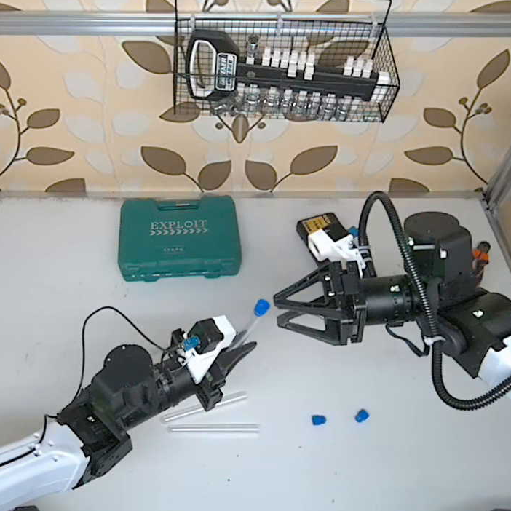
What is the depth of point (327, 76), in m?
0.838
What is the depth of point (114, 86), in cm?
104.2
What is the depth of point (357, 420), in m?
0.895
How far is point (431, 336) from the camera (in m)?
0.574
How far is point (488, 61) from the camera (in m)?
1.010
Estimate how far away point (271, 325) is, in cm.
68.9
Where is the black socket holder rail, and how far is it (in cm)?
(214, 70), 86.4 cm
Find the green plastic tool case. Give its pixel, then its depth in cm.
(161, 236), 108.9 cm
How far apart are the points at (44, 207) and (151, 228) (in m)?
0.293
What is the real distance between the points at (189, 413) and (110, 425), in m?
0.264
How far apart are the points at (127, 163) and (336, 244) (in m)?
0.650
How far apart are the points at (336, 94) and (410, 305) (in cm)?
40.7
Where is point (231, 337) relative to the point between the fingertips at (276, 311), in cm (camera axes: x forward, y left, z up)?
-2.3, 5.6, -2.8
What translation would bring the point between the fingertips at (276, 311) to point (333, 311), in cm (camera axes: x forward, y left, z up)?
-6.6, -5.5, 0.9
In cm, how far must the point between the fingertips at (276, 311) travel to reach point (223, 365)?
9.9
